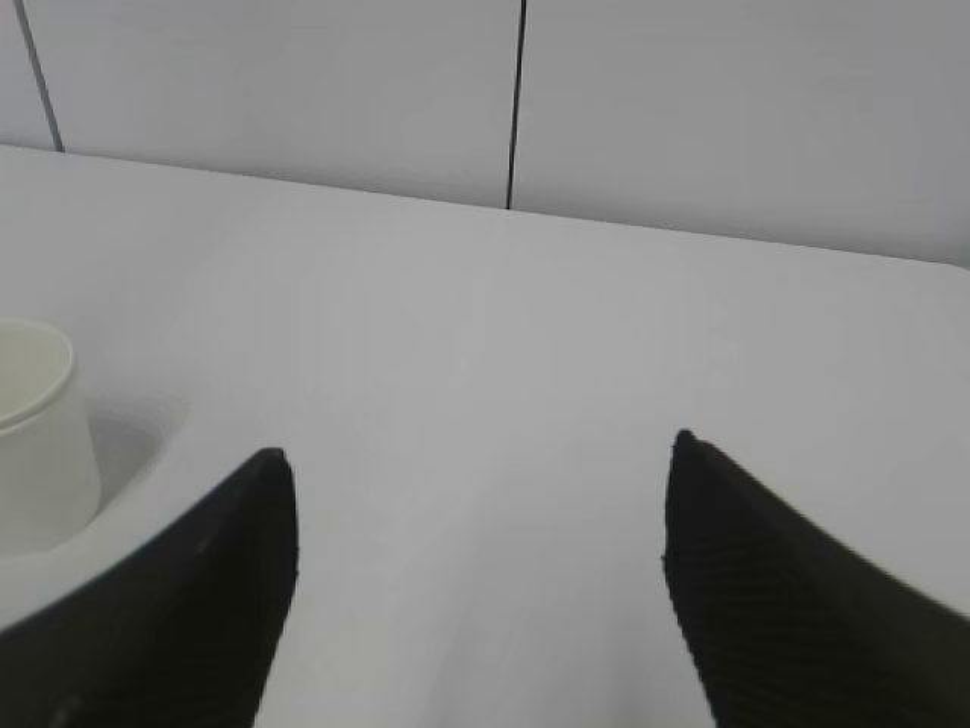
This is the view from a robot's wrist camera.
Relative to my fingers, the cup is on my left.
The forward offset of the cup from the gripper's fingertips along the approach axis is 17.7 centimeters.
